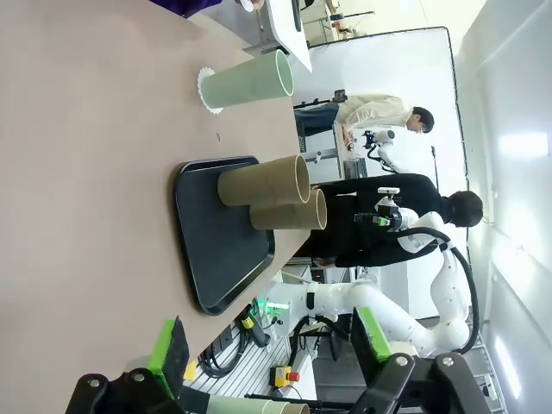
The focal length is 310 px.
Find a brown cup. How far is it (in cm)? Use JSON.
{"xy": [279, 181], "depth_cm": 51.9}
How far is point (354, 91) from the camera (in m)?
3.196
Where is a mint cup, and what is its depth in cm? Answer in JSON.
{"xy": [261, 78], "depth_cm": 50.0}
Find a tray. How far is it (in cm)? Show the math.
Location: (227, 254)
Edges: (210, 160), (238, 294)
Size in the image = √((238 - 210)² + (294 - 160)²) = 137 px
True size ≈ 26.2 cm
Depth = focal length × true size / size in the image = 310 × 26.2 / 137 = 59.3 cm
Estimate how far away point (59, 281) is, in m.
0.264
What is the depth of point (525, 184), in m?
2.439
